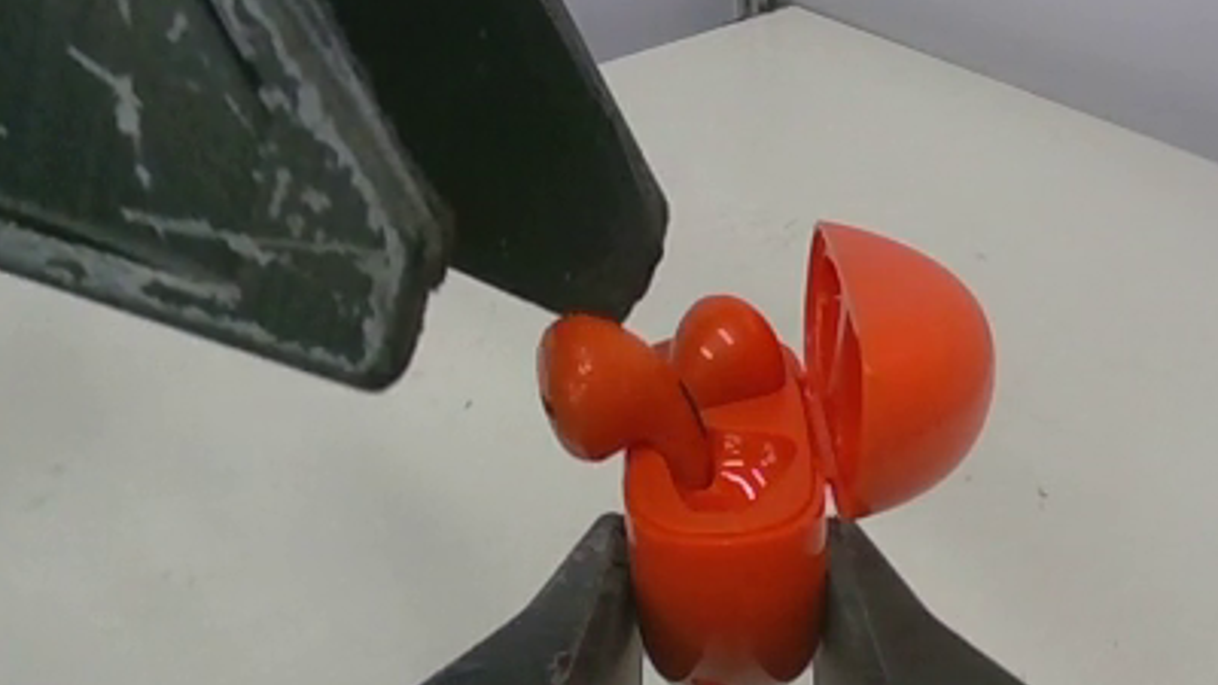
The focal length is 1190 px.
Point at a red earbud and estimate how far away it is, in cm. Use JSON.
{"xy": [607, 388], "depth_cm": 11.4}
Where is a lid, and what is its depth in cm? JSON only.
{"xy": [899, 336], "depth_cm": 11.2}
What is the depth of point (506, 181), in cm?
13.1
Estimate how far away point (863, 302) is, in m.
0.12
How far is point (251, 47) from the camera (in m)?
0.08
